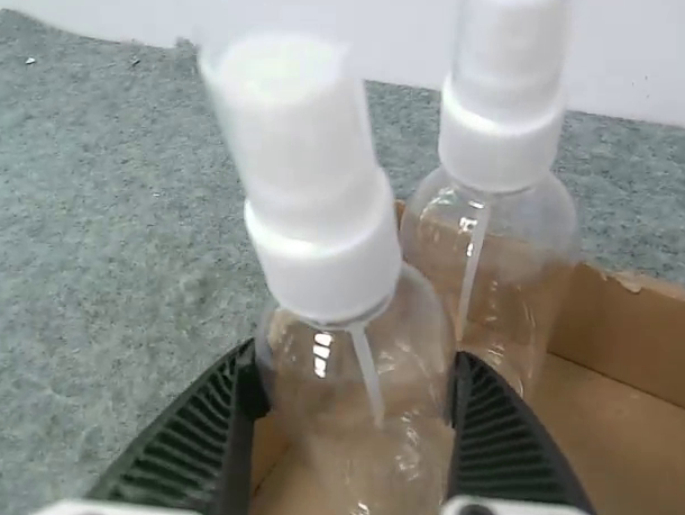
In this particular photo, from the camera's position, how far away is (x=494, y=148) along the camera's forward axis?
93mm

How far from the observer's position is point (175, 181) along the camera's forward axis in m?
0.291

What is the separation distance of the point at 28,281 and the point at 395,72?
242mm

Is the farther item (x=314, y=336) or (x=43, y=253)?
(x=43, y=253)

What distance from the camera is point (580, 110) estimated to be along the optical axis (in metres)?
0.291

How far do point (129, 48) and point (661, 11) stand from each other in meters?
0.369

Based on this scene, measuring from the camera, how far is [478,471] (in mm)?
83

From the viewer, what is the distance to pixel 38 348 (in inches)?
8.85

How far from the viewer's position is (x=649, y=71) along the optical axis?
10.34 inches

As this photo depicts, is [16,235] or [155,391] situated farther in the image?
[16,235]

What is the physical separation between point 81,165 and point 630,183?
308mm

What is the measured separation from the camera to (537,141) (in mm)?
91

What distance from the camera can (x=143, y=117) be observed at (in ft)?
1.114

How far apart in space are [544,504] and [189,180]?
0.257 m

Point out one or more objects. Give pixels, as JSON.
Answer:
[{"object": "clear bottle", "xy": [353, 359]}]

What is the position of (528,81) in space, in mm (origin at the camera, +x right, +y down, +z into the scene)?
(30, -28, 82)

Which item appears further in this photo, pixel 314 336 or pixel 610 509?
pixel 610 509

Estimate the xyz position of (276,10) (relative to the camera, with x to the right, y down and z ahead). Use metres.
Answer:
(-0.043, -0.163, 0.336)
